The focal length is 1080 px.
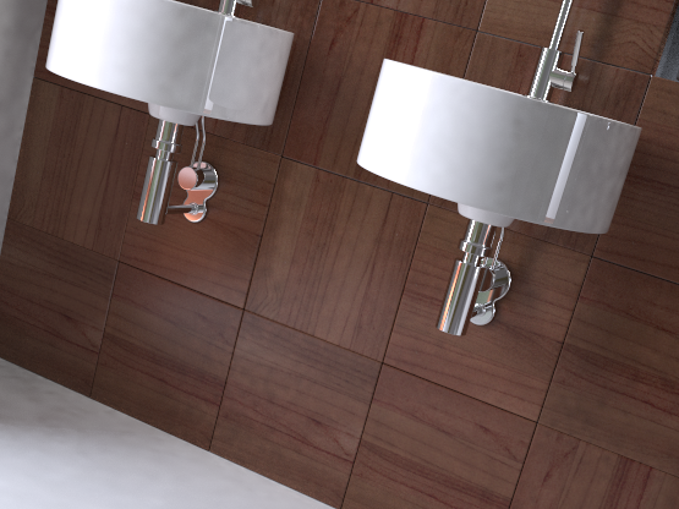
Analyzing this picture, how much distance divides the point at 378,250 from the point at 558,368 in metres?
0.40

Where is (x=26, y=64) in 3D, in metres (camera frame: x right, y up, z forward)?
(-0.67, 0.40, 2.34)

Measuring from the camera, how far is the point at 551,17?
190 centimetres

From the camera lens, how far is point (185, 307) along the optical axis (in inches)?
88.6

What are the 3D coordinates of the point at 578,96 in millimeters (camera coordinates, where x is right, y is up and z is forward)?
(409, 271, 1887)

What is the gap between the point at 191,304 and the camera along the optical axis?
7.36 feet

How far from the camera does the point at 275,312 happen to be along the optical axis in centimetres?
216

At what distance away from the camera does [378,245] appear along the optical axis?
206cm

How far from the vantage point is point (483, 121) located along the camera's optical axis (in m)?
1.54

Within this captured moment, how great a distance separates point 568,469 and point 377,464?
1.22ft

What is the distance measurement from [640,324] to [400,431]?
497mm

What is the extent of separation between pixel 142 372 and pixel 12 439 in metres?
0.34

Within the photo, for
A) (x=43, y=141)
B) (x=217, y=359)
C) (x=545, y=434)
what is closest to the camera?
(x=545, y=434)

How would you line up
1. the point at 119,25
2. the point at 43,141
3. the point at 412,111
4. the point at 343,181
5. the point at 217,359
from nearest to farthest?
the point at 412,111 → the point at 119,25 → the point at 343,181 → the point at 217,359 → the point at 43,141

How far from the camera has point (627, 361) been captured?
188 centimetres

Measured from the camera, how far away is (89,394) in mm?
2369

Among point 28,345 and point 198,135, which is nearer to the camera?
point 198,135

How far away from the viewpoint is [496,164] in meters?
1.54

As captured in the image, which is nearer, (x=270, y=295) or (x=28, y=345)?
(x=270, y=295)

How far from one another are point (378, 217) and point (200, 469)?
62 centimetres

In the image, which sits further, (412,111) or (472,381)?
(472,381)

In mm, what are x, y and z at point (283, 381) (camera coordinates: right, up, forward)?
(-113, -254, 2164)

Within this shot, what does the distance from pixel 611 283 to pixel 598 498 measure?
39cm
